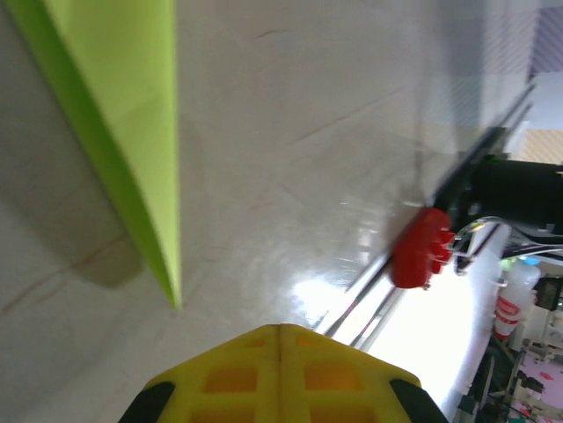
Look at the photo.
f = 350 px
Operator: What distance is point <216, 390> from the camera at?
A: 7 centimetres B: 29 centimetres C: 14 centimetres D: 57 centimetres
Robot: A: 7 centimetres
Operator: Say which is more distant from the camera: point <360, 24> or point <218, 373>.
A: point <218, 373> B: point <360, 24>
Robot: B: point <360, 24>
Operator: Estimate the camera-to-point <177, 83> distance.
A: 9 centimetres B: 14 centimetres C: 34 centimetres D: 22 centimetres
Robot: A: 9 centimetres
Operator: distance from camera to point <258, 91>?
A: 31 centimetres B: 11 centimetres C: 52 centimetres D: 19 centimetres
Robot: B: 11 centimetres
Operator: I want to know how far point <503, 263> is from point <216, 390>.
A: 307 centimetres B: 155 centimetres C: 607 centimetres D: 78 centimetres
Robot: D: 78 centimetres
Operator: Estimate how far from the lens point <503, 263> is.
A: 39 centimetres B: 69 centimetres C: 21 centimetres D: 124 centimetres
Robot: B: 69 centimetres
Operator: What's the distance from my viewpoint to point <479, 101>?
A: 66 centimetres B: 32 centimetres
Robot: B: 32 centimetres
